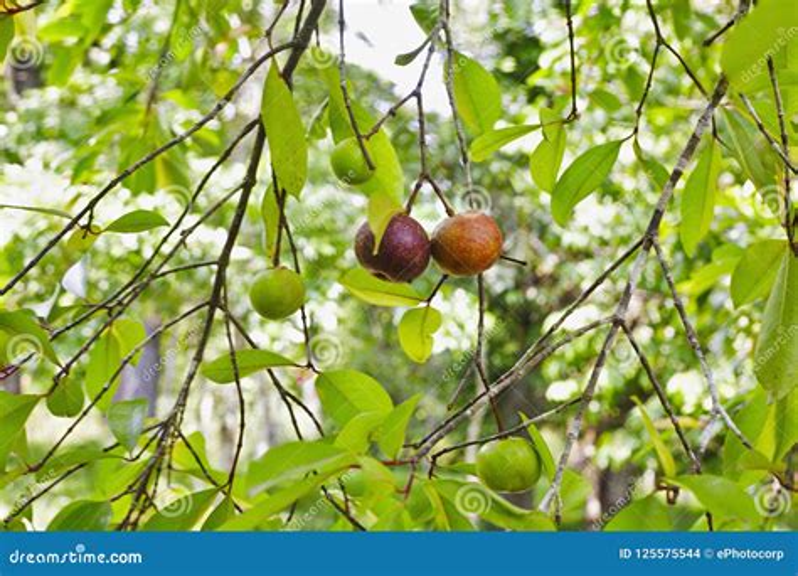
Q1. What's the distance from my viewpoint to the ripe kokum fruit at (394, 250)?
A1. ~0.766m

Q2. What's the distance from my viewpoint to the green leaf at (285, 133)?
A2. ~0.735m

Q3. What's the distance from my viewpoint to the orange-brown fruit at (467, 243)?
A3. ~0.757m

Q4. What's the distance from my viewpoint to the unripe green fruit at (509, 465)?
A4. ~0.667m

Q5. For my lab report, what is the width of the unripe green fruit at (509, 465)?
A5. ~0.027m

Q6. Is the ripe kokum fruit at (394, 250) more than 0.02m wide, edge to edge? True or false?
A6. true

